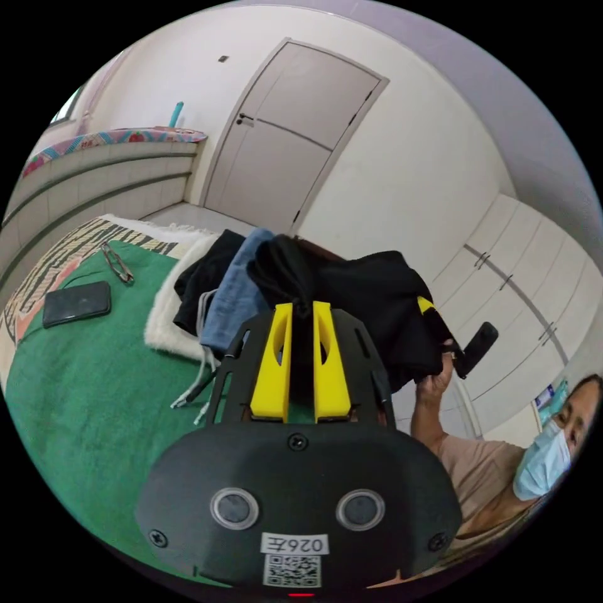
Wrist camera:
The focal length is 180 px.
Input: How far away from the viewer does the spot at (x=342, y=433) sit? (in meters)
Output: 0.048 meters.
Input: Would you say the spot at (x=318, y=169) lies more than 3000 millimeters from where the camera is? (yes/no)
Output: No.
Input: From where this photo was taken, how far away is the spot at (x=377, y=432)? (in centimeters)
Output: 4.8 centimeters.
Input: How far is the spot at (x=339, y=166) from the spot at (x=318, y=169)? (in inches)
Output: 8.6 inches.
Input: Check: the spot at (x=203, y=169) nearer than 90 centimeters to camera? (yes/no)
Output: No.
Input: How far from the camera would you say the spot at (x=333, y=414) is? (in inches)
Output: 2.4 inches.
